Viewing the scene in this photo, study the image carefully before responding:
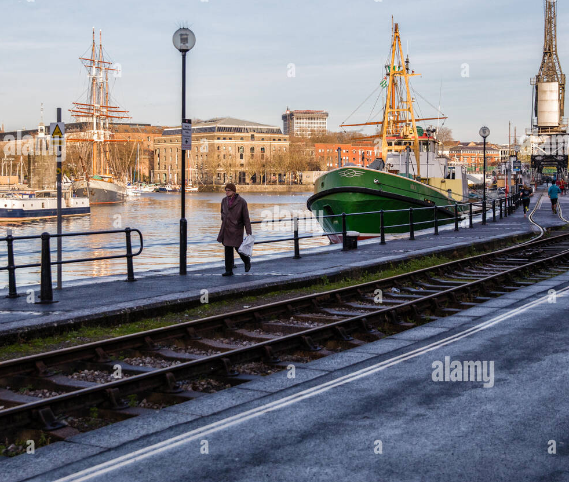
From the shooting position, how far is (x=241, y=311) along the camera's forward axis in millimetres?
11326

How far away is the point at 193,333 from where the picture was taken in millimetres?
10282

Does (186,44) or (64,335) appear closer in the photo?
(64,335)

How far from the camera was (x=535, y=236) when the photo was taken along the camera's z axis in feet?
96.8

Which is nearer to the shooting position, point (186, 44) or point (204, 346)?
point (204, 346)

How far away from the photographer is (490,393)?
7.49m

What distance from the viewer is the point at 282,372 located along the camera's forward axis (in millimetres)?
8534

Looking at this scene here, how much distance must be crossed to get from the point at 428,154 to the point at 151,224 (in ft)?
112

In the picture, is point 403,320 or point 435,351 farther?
point 403,320

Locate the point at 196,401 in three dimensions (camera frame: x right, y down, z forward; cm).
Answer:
(-85, 156, 743)

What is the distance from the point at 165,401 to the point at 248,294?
6.53 metres

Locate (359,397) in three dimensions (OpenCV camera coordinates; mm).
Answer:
(735, 1528, 7459)

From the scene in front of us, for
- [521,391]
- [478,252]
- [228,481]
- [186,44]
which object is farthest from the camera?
[478,252]

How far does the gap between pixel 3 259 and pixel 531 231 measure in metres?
28.2

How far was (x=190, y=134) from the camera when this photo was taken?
16.0 metres

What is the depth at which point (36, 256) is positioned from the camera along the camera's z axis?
149 ft

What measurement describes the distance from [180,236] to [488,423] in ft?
33.7

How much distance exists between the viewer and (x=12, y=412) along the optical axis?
6.51m

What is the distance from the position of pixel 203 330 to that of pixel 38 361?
8.87 feet

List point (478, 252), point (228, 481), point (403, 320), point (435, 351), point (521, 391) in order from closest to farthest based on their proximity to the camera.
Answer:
point (228, 481), point (521, 391), point (435, 351), point (403, 320), point (478, 252)

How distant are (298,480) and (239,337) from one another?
17.4 feet

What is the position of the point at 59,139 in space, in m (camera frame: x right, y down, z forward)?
(-3.65, -1.65, 12.48)

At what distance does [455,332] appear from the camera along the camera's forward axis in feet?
35.1
